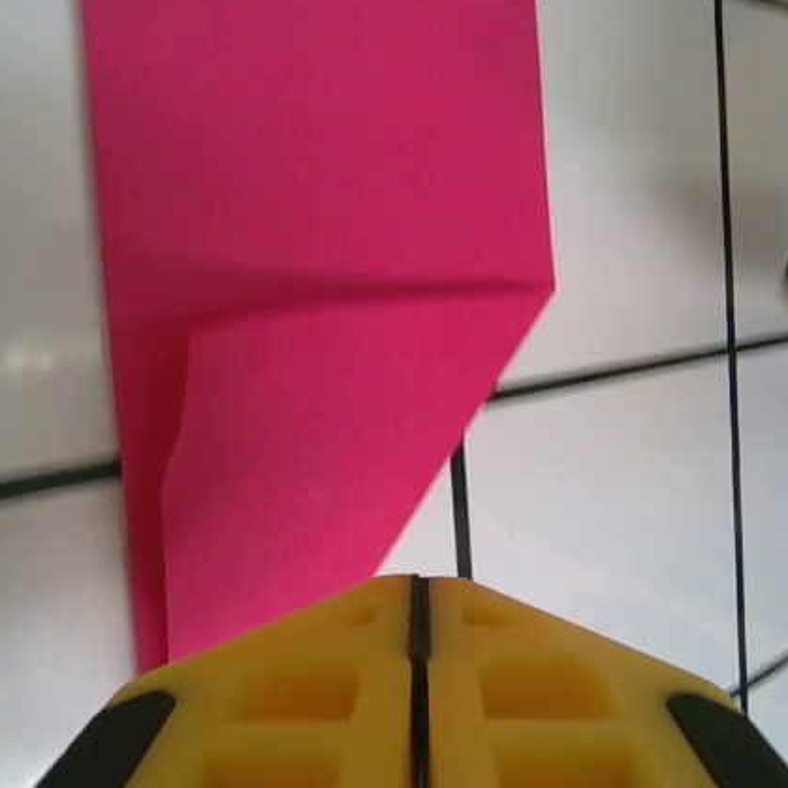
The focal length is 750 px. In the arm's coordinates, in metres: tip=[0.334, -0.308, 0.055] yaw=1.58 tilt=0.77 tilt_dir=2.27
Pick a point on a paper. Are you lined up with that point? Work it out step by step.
Paper: at (311, 55)
Where the gripper would land if lowered straight down: (267, 537)
Offset right in the image: about 0.008 m
Offset up in the image: about 0.085 m
Image right, in the arm's axes = (cos(yaw), sin(yaw)) = (cos(1.58), sin(1.58)) = (-0.009, 1.000)
Image up, in the arm's axes = (-sin(yaw), cos(yaw)) = (-1.000, -0.009)
Move = offset right * image right + offset up * image up = 0.008 * (-0.009, 1.000) + 0.085 * (-1.000, -0.009) = (-0.085, 0.007) m
Target = tip + move = (0.334, -0.308) + (-0.085, 0.007) = (0.249, -0.301) m
Distance to move = sqrt((-0.085)^2 + 0.007^2) = 0.085 m
Lined up (within 0.02 m)? 0.085 >= 0.02, so no
